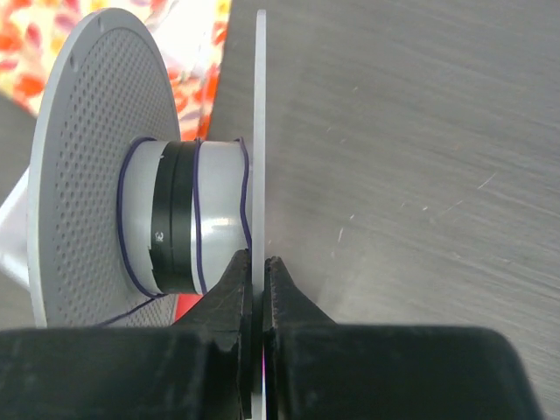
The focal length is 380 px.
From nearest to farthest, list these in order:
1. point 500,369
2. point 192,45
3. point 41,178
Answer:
point 500,369
point 41,178
point 192,45

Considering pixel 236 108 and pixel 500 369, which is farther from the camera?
pixel 236 108

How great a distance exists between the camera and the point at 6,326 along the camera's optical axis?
459mm

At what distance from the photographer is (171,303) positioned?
214 mm

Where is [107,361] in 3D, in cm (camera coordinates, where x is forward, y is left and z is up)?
(3.2, 1.5, -1.3)

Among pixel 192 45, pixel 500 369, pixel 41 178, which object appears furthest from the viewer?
pixel 192 45

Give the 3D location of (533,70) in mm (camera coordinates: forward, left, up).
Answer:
(458, -302, 166)

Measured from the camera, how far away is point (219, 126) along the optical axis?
0.458m

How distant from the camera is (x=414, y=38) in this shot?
0.458 m

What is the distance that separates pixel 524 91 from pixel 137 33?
46.4cm

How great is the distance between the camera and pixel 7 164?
1.501ft

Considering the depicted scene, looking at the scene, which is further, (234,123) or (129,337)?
(234,123)

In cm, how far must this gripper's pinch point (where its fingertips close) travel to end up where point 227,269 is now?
3.1

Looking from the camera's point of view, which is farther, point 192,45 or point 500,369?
point 192,45

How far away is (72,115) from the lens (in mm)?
122

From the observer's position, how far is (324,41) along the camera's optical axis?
0.458 m

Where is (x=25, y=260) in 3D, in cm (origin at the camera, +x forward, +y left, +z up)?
(42.6, 29.6, -5.8)

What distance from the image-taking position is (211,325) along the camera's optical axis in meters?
0.078

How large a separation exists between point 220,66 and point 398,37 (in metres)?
0.217

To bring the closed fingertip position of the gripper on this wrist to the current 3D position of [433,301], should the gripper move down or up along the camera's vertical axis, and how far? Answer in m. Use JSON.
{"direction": "down", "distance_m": 0.090}

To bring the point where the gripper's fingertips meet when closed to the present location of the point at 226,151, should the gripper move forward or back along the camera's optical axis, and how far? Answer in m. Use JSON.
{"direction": "forward", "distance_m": 0.028}

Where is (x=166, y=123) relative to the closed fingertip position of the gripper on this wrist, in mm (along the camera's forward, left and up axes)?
(57, 54, 67)

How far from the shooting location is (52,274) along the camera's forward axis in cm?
11.3

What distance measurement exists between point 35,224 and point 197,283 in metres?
0.083

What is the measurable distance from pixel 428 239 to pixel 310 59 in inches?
10.20

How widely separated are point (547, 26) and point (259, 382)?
549 mm

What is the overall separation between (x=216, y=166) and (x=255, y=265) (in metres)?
0.073
